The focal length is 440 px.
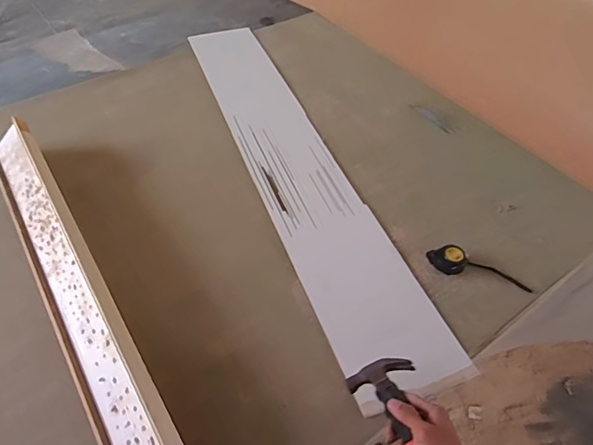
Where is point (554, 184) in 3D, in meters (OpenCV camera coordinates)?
(0.576, -0.085, 0.976)

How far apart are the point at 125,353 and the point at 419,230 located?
2.011 ft

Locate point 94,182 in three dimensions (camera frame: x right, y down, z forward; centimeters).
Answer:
(-42.7, -8.5, 92.4)

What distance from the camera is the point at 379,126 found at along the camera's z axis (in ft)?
3.729

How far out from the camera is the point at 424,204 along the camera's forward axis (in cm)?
97.7

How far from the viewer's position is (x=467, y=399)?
4.534 feet

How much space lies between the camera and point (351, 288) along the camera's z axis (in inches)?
33.02

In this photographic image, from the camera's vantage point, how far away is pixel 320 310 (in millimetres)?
807

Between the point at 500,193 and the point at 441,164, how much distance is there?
0.148 meters

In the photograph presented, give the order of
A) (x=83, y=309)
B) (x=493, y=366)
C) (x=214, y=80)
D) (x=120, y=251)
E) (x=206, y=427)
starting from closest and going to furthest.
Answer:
(x=206, y=427)
(x=83, y=309)
(x=120, y=251)
(x=214, y=80)
(x=493, y=366)

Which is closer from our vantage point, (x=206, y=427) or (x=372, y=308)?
(x=206, y=427)

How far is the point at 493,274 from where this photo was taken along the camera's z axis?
2.803ft

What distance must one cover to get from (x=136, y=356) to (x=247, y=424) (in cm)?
20.1

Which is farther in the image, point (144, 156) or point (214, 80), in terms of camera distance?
point (214, 80)

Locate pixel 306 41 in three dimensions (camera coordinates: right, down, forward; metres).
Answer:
(0.032, -0.567, 1.375)

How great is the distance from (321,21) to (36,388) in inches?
51.06

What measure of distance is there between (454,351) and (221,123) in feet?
2.528

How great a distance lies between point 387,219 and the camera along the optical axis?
0.959 m

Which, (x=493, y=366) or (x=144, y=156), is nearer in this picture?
(x=144, y=156)

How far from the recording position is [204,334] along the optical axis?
0.772m

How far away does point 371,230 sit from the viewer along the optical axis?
3.044 ft

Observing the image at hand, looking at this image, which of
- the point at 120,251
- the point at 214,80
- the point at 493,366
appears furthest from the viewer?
the point at 493,366

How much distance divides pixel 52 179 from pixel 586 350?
168.7 centimetres
